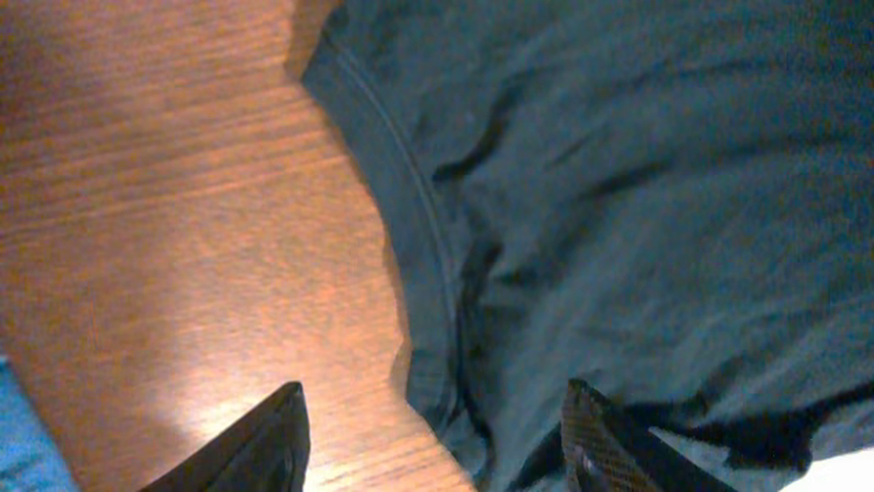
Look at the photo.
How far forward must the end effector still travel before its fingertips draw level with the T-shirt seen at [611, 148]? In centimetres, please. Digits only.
12.4

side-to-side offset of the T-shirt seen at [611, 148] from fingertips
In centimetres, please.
7.7 to the right

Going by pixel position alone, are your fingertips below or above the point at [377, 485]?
above

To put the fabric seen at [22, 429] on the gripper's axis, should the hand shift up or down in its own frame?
down

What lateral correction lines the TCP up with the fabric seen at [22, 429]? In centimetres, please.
16.9 to the left

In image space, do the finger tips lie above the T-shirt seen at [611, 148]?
no

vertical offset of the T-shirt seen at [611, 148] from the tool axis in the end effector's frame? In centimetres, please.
2.5 up

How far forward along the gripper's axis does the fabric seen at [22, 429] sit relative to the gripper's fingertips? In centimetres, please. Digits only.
5.7

